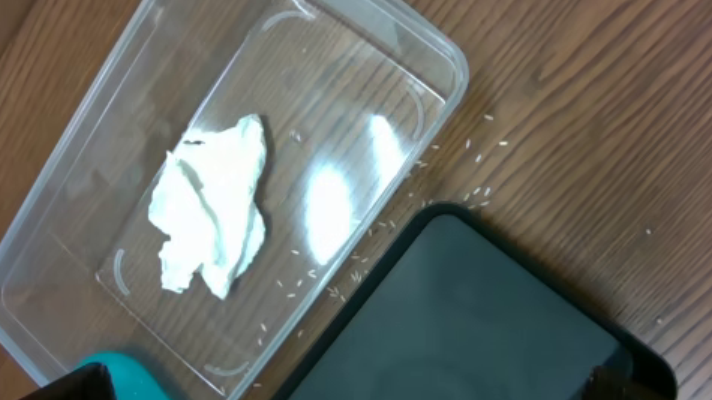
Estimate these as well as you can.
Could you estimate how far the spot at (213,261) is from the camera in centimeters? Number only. 35.9
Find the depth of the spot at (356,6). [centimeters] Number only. 35.4
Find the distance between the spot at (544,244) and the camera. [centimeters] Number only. 33.1
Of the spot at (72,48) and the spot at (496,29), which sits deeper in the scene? spot at (72,48)
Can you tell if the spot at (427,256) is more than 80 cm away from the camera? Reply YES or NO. NO
